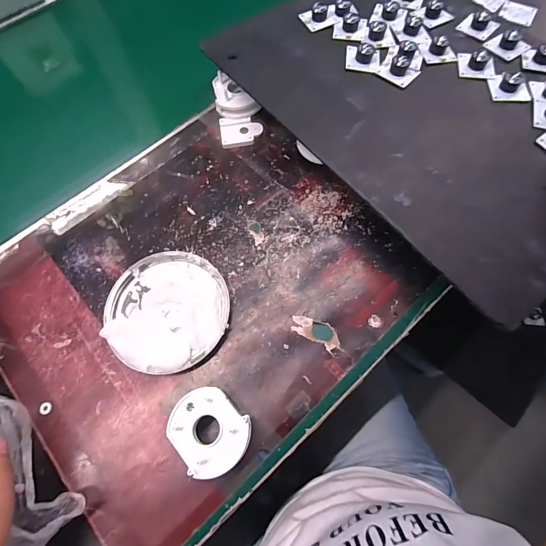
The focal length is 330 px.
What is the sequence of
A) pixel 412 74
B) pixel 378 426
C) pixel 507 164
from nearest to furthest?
pixel 507 164
pixel 412 74
pixel 378 426

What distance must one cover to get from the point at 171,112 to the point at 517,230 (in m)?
0.800

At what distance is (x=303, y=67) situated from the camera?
1.363 ft

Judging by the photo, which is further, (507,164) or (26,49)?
(26,49)

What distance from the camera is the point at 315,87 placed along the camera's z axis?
1.315ft

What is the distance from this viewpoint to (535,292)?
0.985ft

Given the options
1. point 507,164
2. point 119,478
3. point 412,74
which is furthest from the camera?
point 412,74

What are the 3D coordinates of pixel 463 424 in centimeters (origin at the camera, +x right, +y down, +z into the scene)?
(54.1, 42.9, 94.8)

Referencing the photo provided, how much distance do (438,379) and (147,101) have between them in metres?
1.051

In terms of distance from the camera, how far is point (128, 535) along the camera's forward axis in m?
0.286

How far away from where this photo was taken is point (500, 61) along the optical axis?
42.4 centimetres

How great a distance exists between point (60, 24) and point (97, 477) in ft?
2.543

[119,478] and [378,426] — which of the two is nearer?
[119,478]

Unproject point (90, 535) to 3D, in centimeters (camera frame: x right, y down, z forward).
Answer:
(-15.7, 22.7, 28.8)

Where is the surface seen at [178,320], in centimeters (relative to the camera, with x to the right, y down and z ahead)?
(-10.0, 5.1, 35.3)

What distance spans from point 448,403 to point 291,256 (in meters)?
0.894

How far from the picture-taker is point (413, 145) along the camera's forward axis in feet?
1.212

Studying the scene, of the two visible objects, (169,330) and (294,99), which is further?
(294,99)

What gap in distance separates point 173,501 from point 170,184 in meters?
0.341

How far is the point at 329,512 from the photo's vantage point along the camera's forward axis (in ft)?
1.123

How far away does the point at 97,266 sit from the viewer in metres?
0.384

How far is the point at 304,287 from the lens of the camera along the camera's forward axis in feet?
1.194

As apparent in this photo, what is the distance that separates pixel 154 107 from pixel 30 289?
614mm
